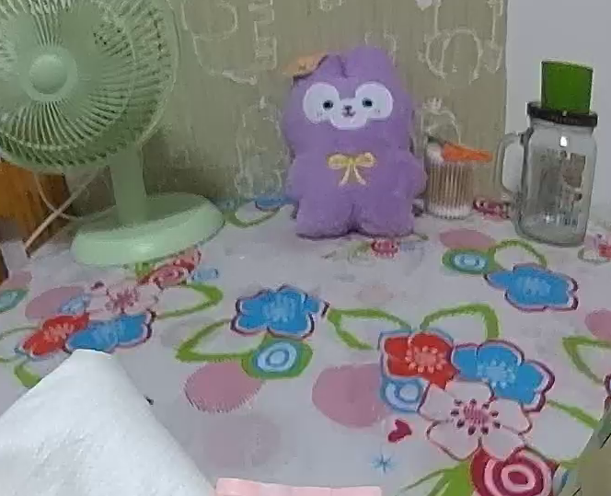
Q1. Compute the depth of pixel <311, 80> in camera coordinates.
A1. approx. 23.5 inches

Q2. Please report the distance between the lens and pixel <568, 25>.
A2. approx. 23.1 inches

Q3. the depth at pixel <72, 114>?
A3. approx. 18.1 inches

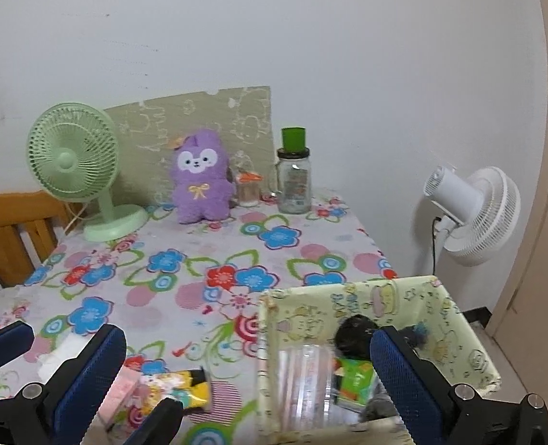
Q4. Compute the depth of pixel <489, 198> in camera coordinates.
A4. approx. 24.2 inches

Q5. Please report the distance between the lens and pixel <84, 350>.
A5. approx. 3.0 inches

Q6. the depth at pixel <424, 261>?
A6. approx. 37.3 inches

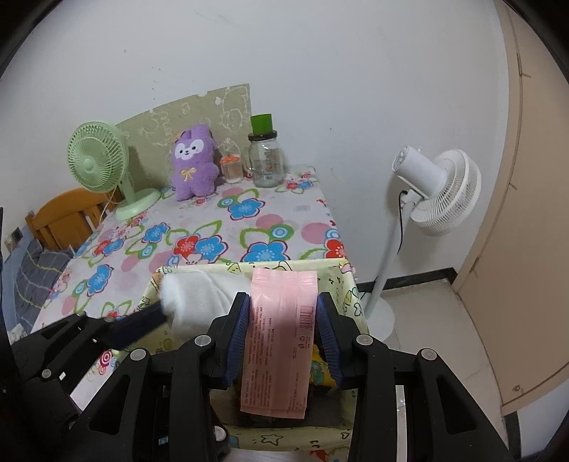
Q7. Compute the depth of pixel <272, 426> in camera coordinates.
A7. approx. 5.2 inches

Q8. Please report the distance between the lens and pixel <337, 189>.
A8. approx. 27.9 inches

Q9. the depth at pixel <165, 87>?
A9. approx. 18.2 inches

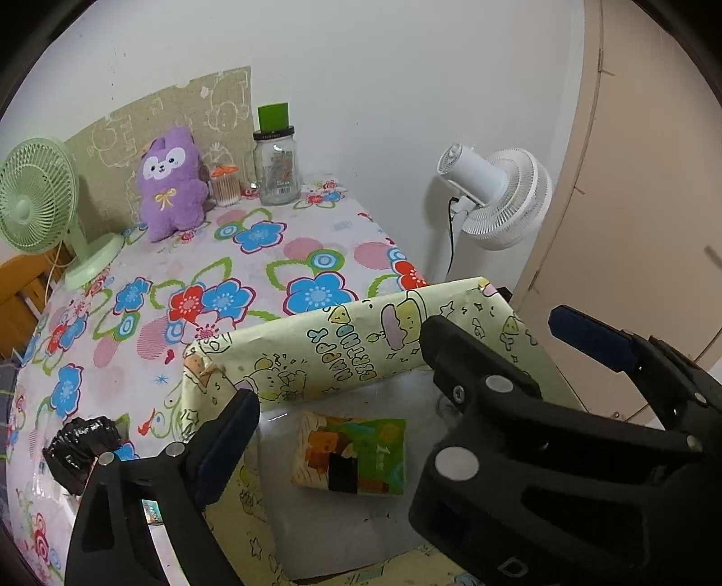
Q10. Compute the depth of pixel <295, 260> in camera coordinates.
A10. approx. 13.5 inches

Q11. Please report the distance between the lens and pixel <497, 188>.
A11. approx. 21.3 inches

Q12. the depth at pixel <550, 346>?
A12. approx. 42.9 inches

